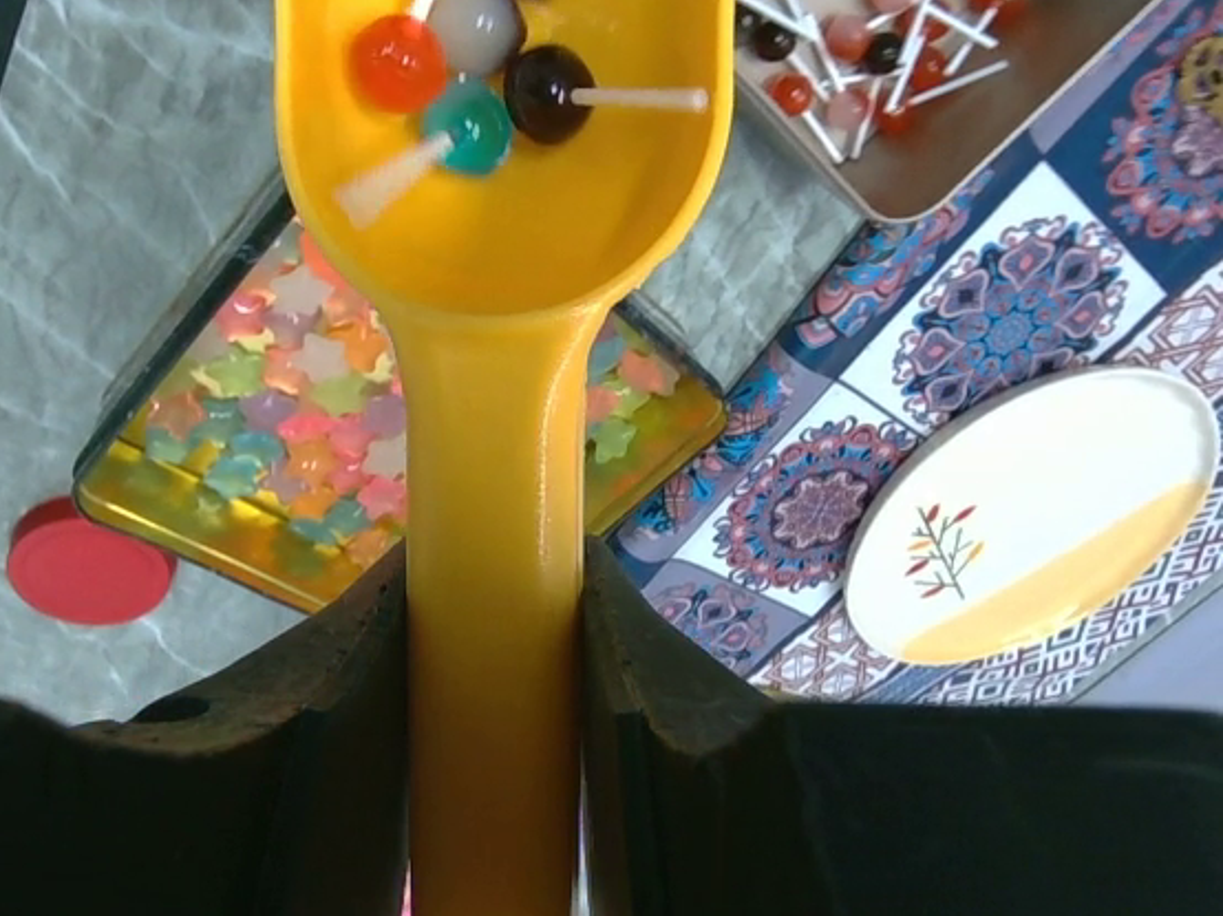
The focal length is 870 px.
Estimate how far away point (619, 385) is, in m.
0.35
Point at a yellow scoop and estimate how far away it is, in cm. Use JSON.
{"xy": [495, 277], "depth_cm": 10.6}
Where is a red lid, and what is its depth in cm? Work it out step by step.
Location: (78, 570)
Edge pixels: (14, 533), (151, 609)
Size in pixels = sqrt((151 - 14)**2 + (609 - 533)**2) = 157 px
Actual size ~ 6.2 cm
Distance from the camera = focal length * actual size / size in pixels = 870 * 6.2 / 157 = 34.4 cm
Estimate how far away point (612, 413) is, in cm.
35.7
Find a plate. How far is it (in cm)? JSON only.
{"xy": [1029, 513], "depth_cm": 45.5}
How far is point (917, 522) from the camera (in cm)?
44.1
